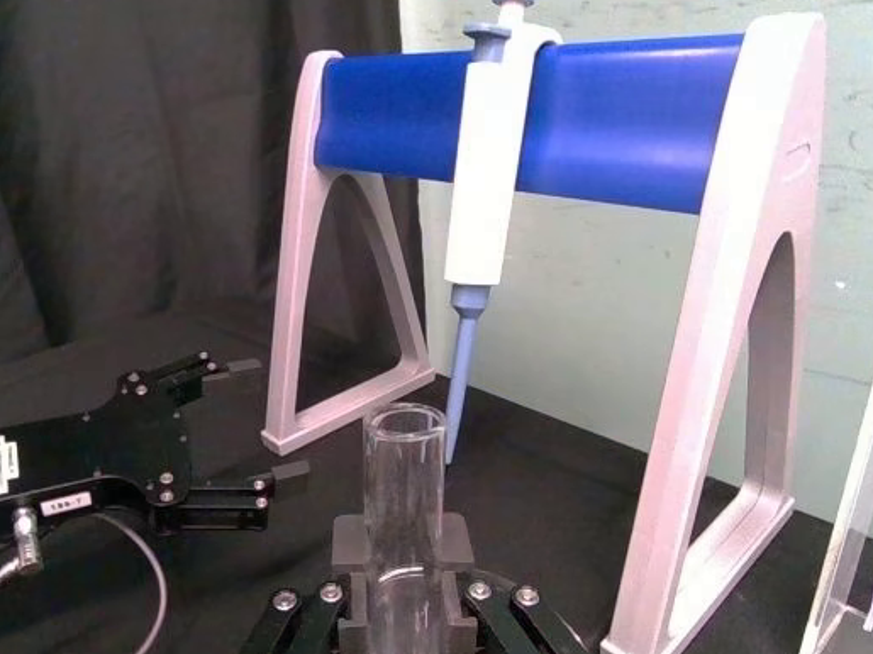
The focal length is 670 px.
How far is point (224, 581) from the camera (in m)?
0.390
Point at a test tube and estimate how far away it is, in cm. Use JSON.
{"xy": [389, 444], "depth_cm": 14.0}
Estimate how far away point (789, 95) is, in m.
0.232
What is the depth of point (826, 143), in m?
0.559
